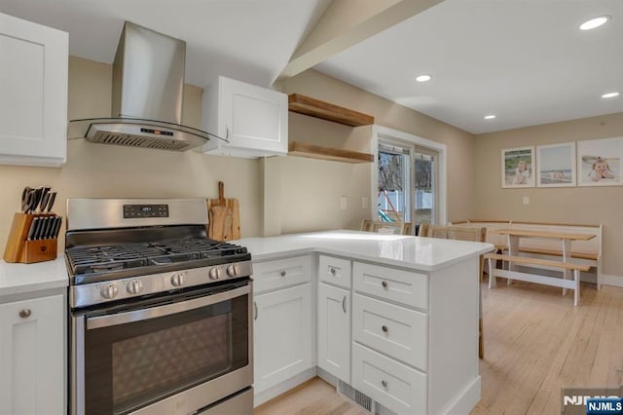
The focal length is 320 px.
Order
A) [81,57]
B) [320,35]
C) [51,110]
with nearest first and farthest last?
[51,110], [81,57], [320,35]

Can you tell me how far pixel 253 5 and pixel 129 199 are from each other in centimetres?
132

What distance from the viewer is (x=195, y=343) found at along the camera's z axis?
1.45 meters

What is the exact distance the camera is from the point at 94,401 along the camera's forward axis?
1.21 m

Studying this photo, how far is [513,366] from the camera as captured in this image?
229 cm

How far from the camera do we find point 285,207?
270cm

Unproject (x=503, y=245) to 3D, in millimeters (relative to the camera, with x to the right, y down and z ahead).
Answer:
(3001, 585, 4961)

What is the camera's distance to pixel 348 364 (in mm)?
1859

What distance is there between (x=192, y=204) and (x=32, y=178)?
2.63 feet

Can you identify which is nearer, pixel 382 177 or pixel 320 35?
pixel 320 35

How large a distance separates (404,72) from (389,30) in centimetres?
71

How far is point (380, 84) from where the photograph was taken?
318cm

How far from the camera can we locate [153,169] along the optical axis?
79.2 inches

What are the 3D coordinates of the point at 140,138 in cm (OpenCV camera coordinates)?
(-93, -37, 173)

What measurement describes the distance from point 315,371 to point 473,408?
966 mm

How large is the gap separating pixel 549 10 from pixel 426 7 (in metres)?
1.01

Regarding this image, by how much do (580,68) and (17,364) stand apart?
432cm

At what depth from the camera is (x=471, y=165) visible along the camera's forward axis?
554 cm

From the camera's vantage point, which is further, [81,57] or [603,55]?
[603,55]

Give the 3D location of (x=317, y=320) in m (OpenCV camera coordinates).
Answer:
(0.04, 0.72, 2.05)

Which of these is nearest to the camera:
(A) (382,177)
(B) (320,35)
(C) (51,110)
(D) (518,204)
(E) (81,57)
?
(C) (51,110)

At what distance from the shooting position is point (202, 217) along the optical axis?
211cm

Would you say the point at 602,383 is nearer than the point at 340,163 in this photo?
Yes
